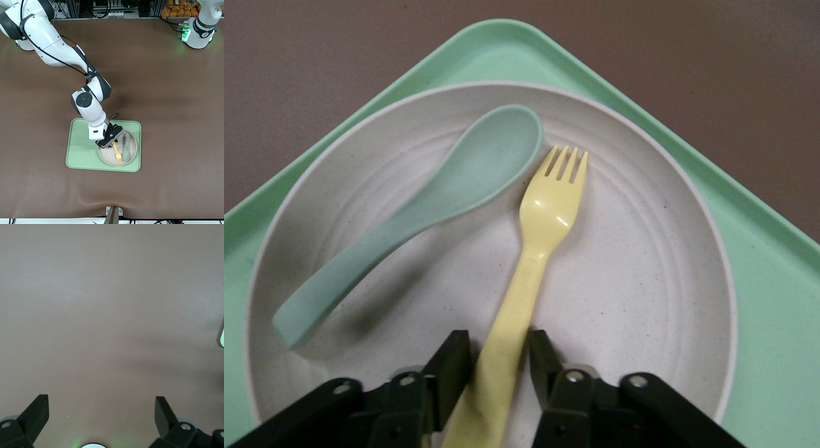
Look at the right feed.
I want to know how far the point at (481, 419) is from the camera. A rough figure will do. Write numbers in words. fourteen centimetres
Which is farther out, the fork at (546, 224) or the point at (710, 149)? the point at (710, 149)
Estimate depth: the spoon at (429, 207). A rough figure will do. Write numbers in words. sixteen centimetres
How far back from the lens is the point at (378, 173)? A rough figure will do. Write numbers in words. seventeen centimetres
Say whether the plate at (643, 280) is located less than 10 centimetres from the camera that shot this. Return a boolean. false
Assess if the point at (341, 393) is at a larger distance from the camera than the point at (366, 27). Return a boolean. false
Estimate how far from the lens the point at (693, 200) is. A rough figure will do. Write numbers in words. fifteen centimetres
